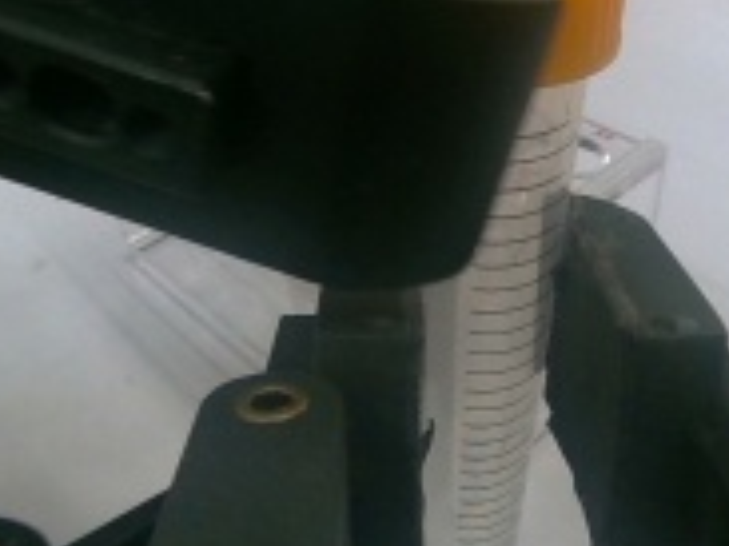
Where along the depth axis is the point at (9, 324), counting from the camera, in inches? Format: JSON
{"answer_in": 11.2}
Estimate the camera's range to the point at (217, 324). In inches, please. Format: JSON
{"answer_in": 10.8}
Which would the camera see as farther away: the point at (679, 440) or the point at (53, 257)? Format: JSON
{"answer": "point at (53, 257)"}
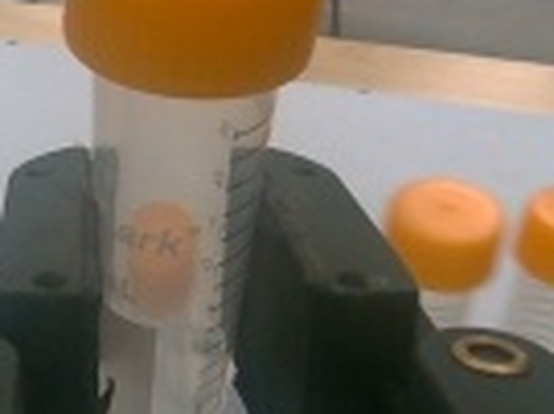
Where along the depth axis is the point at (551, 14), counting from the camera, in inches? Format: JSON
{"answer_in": 91.8}
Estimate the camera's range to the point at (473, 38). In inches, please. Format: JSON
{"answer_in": 86.0}
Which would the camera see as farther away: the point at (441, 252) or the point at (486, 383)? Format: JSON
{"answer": "point at (441, 252)"}
